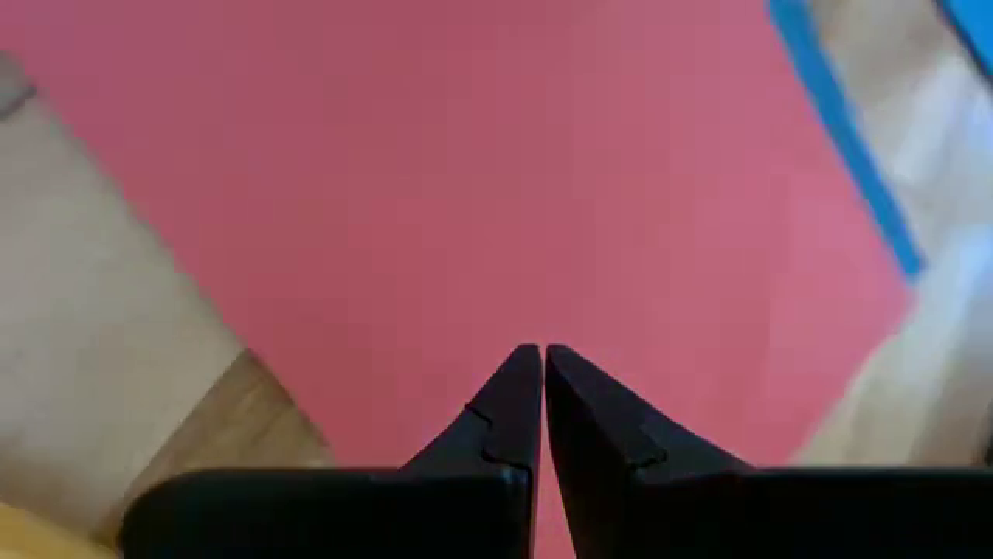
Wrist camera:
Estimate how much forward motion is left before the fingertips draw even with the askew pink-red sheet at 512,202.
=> 6.3 centimetres
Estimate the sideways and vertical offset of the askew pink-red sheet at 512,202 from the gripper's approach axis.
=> left 0.6 centimetres; up 2.5 centimetres
